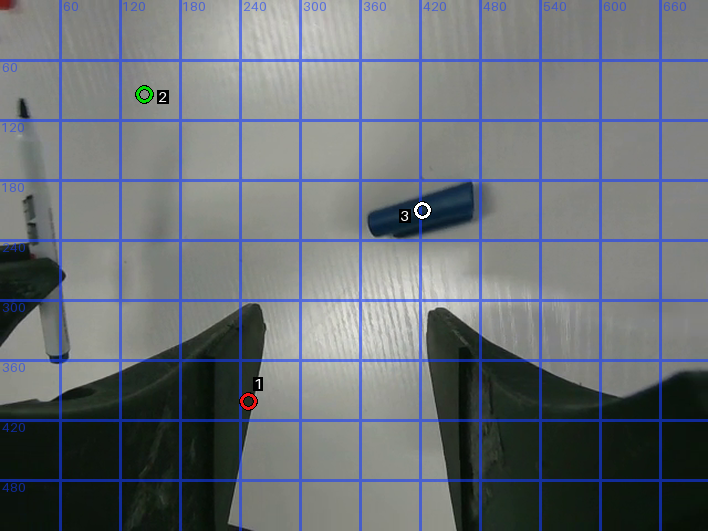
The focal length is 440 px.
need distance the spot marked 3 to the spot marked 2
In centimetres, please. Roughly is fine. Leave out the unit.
14
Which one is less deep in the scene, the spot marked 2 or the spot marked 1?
spot marked 1
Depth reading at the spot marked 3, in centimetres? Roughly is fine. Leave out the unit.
16
